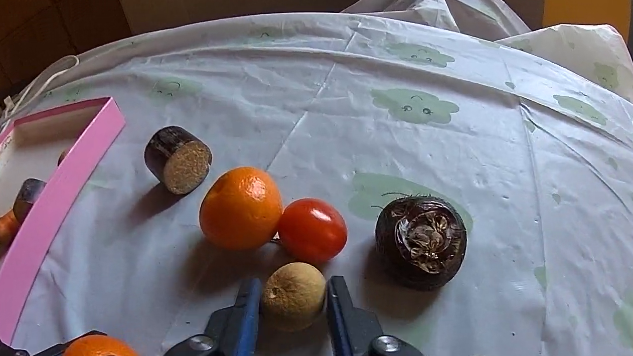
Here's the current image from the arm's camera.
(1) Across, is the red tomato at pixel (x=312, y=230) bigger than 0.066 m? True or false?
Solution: False.
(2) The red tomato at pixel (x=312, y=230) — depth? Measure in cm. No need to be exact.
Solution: 13 cm.
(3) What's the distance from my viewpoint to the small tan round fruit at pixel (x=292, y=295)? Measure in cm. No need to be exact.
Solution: 11 cm.
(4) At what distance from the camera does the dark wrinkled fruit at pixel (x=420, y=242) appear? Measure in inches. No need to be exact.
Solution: 5 in.
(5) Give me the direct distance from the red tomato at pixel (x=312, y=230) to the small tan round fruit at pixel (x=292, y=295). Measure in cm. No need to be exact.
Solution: 3 cm.
